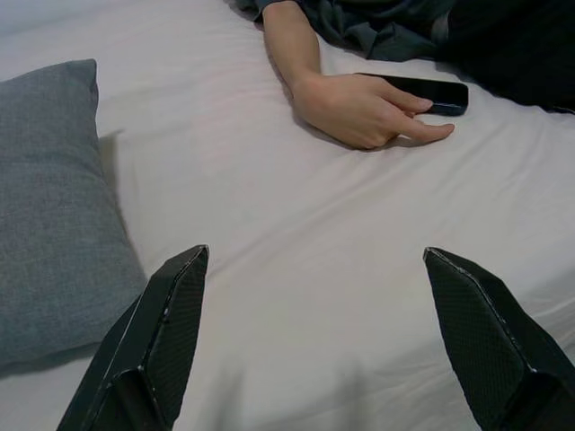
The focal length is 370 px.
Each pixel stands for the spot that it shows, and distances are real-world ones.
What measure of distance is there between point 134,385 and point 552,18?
53.3cm

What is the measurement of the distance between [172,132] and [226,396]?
318 millimetres

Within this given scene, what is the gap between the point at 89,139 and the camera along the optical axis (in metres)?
0.333

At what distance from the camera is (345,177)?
0.383 meters

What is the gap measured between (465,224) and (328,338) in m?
0.165

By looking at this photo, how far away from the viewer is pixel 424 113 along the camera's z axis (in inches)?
16.99

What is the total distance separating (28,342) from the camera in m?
0.236

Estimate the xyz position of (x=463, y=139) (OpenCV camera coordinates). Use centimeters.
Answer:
(19.2, -7.8, 40.5)

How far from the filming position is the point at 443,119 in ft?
1.399

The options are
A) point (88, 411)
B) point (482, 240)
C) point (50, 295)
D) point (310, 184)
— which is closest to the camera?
point (88, 411)

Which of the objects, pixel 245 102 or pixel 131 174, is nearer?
pixel 131 174

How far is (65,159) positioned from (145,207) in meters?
0.096

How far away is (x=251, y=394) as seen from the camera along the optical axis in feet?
0.841

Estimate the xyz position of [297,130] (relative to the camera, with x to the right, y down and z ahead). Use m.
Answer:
(0.011, -0.095, 0.437)

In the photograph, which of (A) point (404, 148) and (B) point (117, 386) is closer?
(B) point (117, 386)

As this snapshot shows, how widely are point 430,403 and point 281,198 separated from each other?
0.712 feet

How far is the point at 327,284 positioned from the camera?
303 mm

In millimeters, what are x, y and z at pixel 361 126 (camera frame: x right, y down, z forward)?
(77, -89, 388)

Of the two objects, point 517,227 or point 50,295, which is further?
point 517,227

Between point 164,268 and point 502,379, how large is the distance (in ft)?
0.256

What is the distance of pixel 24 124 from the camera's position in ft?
0.972

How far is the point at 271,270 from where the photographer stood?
0.316m

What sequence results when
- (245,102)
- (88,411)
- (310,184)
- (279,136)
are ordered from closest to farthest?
(88,411) < (310,184) < (279,136) < (245,102)
